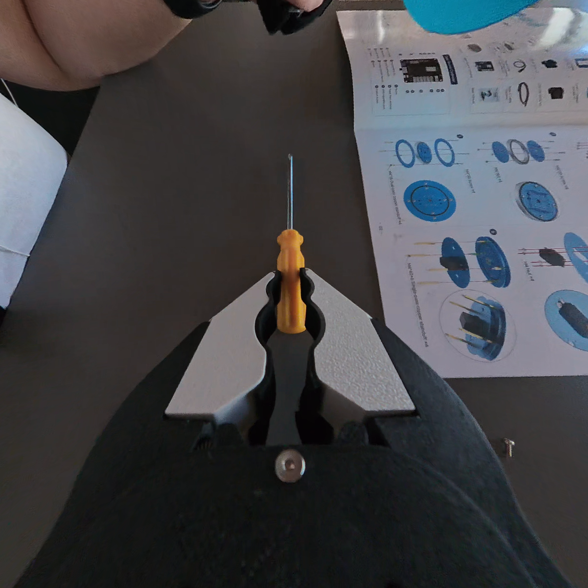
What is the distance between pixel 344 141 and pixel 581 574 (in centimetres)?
29.3

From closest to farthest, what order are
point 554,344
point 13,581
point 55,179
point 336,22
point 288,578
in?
point 288,578 < point 13,581 < point 554,344 < point 55,179 < point 336,22

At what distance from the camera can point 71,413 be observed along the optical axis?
0.453 ft

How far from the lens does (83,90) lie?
0.269 meters

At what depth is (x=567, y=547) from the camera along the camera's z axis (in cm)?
11.6

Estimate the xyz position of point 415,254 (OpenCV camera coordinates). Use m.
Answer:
(0.086, -0.028, 0.174)

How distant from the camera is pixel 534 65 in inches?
8.83

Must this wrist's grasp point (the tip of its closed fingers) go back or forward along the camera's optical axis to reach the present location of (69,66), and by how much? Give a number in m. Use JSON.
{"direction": "forward", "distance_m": 0.096}

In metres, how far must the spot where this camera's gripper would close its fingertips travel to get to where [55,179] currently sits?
0.206

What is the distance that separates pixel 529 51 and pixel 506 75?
0.145 ft

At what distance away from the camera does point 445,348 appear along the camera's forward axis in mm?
150

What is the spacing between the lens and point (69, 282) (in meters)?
0.167

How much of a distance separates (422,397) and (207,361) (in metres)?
0.064

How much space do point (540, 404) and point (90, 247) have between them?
0.991 ft

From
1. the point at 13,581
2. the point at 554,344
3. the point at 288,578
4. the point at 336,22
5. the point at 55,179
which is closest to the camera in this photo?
the point at 288,578

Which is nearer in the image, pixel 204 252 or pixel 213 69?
pixel 204 252

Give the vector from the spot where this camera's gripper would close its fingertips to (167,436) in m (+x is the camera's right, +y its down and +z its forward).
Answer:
(-0.029, 0.047, -0.094)

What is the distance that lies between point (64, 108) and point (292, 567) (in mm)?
406

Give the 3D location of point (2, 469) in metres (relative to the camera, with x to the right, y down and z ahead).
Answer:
(-0.151, 0.091, 0.128)

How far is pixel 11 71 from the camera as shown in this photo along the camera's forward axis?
23.5 cm

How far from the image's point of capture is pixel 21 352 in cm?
15.0

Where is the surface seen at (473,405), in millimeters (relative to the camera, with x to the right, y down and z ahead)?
(101, 63, 139)

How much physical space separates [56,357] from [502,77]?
1.346 feet

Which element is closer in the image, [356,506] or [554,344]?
[356,506]

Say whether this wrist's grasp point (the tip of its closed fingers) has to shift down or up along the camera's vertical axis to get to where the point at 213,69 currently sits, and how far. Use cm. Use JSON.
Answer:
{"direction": "up", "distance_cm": 21.6}

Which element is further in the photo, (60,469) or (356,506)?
(60,469)

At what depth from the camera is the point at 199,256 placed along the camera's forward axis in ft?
0.572
